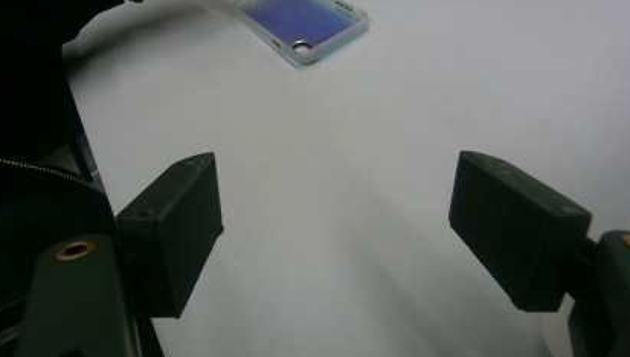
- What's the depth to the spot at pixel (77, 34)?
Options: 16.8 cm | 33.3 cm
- 33.3 cm
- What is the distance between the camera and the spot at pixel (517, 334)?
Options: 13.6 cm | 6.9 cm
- 13.6 cm
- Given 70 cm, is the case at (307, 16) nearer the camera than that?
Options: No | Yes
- Yes
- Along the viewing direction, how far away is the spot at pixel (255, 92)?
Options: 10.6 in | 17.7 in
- 10.6 in
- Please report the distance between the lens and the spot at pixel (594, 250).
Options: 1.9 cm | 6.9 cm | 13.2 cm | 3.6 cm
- 6.9 cm
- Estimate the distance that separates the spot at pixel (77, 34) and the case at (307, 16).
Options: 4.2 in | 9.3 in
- 9.3 in
